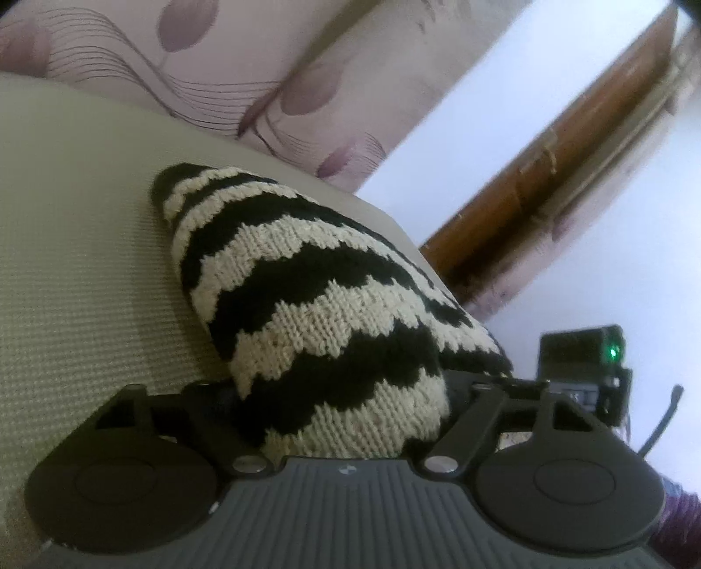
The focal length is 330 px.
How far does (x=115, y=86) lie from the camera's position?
0.671 ft

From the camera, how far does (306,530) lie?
0.04m

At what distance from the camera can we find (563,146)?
0.82 m

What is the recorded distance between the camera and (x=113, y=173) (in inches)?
6.24

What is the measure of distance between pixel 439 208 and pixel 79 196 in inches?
30.37

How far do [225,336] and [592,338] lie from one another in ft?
1.01

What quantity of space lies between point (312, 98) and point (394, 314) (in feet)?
1.06

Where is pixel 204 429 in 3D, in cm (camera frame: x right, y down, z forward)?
(-3.5, 3.4, 7.0)

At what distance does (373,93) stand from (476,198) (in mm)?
580

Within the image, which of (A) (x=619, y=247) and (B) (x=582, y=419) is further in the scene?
(A) (x=619, y=247)

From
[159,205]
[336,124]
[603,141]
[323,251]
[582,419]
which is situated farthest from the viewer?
[603,141]

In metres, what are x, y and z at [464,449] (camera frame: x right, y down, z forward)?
(0.027, 0.036, 0.064)

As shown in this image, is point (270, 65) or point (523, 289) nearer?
point (270, 65)

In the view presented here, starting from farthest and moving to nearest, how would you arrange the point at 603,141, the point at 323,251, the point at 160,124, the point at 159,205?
the point at 603,141 → the point at 160,124 → the point at 159,205 → the point at 323,251

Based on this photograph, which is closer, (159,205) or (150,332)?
(150,332)

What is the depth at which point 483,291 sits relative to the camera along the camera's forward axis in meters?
1.23

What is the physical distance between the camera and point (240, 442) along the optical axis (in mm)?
66

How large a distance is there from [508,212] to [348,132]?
0.86 metres

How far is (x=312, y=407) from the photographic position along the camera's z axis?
0.09m

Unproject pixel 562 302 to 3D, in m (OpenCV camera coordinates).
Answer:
(1.076, 0.057, 1.352)

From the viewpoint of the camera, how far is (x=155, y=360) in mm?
117

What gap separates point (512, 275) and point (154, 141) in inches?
51.05

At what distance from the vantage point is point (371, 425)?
80 millimetres
